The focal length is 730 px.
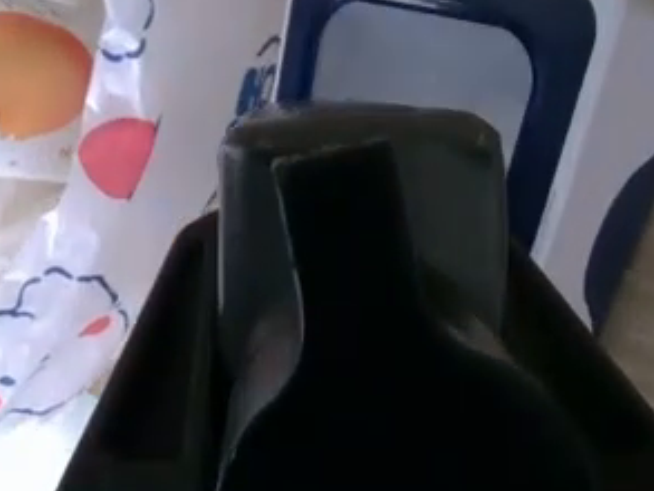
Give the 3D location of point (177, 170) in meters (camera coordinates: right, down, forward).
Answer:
(-0.045, -0.023, 0.217)

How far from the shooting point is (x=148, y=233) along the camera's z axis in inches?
8.85

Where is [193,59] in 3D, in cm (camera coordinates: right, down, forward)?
(-3.7, -5.1, 20.1)

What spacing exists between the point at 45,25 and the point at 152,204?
0.07 metres

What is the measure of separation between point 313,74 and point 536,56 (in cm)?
6.0

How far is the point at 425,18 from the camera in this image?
0.17 metres

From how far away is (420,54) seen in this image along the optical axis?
0.570 ft

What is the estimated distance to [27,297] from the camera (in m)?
0.22

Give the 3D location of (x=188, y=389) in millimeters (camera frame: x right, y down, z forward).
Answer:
(-17, 18, 89)

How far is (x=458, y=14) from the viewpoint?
0.17 metres

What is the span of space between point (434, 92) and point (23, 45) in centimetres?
13.7

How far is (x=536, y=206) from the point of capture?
163mm

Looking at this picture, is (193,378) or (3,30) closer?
(193,378)

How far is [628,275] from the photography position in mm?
201

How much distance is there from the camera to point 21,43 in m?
0.23

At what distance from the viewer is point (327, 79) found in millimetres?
192

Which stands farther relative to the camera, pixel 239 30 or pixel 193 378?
pixel 239 30

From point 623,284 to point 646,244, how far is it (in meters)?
0.01

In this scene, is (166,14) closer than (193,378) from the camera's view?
No

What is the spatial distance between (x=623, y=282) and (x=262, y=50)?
0.405ft
